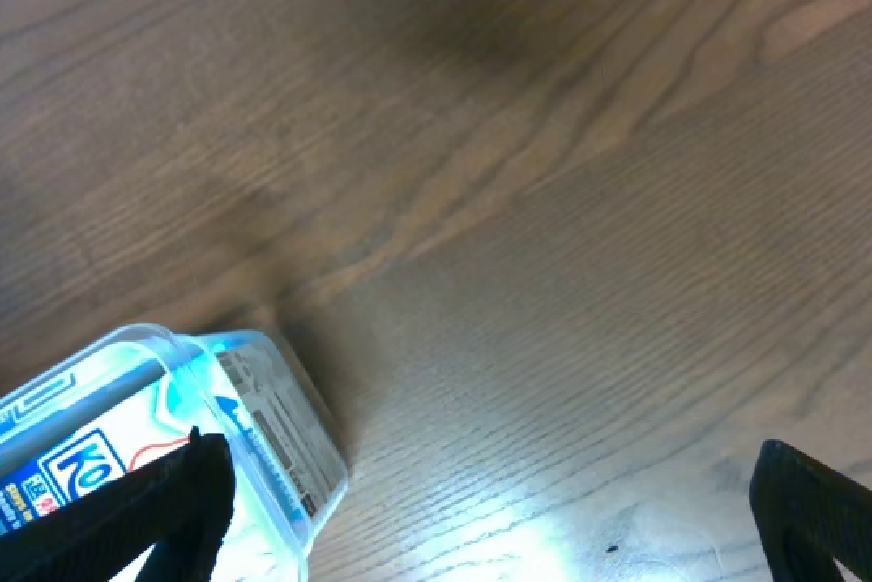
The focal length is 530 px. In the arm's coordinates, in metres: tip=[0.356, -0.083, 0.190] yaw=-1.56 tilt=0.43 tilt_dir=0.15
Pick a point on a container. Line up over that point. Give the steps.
Container: at (109, 410)
Where the gripper would land: (516, 351)
Offset right in the picture ≈ -0.217 m
Offset up in the picture ≈ -0.032 m
Picture right, in the arm's axes = (cos(yaw), sin(yaw)) = (cos(-1.56), sin(-1.56)) = (0.011, -1.000)
Picture up, in the arm's axes = (-sin(yaw), cos(yaw)) = (1.000, 0.011)
Move = offset right × picture right + offset up × picture up = -0.217 × (0.011, -1.000) + (-0.032) × (1.000, 0.011) = (-0.034, 0.217) m
New position = tip + move = (0.356, -0.083) + (-0.034, 0.217) = (0.322, 0.134) m
Distance to move = √((-0.034)² + 0.217²) = 0.220 m
Lined up already (within 0.02 m)? 0.220 ≥ 0.02, so no
